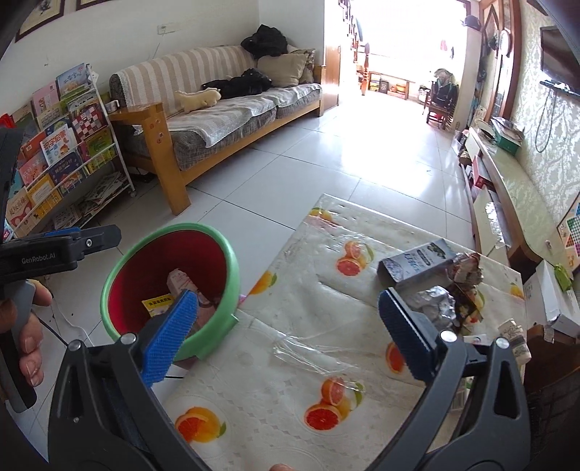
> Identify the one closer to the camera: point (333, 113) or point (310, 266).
point (310, 266)
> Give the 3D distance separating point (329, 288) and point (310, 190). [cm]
97.0
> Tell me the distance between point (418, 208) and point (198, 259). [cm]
120.5
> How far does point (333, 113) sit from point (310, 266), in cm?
246.8
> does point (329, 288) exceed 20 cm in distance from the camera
Yes.
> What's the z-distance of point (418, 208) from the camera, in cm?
114.5
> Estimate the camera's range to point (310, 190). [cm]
124.2
